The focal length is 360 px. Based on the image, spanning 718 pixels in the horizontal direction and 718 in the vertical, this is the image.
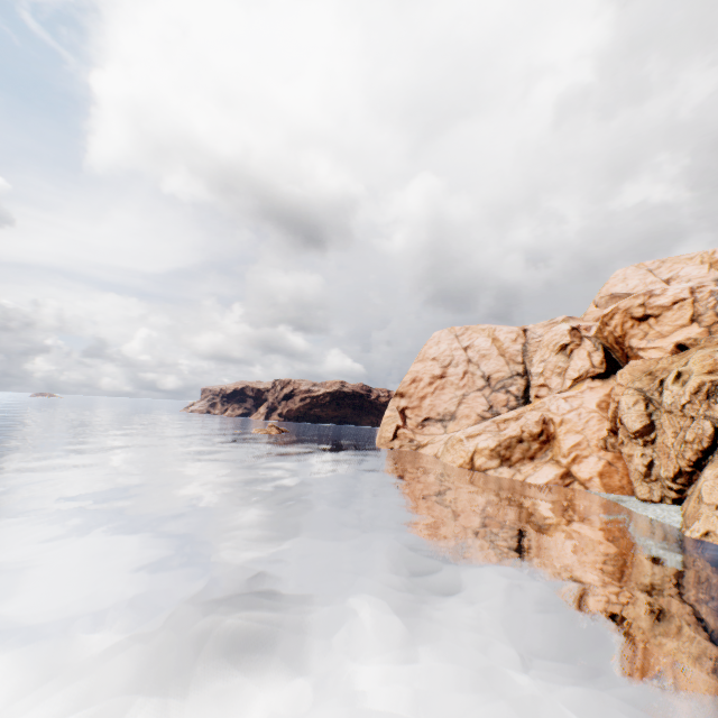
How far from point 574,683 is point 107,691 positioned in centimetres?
1339

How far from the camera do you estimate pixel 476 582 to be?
55.3ft

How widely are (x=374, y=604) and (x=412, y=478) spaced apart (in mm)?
26320

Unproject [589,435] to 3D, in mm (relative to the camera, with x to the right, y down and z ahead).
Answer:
(27714, 9238, 43156)

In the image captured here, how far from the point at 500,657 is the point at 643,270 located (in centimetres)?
8404

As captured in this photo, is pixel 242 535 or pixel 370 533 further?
pixel 370 533

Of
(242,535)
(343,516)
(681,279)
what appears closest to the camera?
(242,535)

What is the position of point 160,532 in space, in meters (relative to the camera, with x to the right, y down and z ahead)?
(-11.44, 10.01, 20.73)

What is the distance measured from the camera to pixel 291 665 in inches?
432

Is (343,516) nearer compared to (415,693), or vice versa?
(415,693)

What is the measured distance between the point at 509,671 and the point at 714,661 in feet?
24.5

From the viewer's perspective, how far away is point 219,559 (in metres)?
17.7

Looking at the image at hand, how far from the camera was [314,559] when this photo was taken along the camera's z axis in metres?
18.4

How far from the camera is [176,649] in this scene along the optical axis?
11422mm

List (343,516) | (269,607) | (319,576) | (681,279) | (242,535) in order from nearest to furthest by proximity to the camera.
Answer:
(269,607), (319,576), (242,535), (343,516), (681,279)

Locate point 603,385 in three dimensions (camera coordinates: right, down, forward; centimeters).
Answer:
(3420, 369, 5031)

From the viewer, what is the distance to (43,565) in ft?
53.2

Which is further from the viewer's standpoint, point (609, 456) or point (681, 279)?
point (681, 279)

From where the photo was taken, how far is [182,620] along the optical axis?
1283 cm

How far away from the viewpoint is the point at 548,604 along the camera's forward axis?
50.4 ft

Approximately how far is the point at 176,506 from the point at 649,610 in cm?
2726

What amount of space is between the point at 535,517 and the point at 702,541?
10.4 metres

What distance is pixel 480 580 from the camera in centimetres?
1711
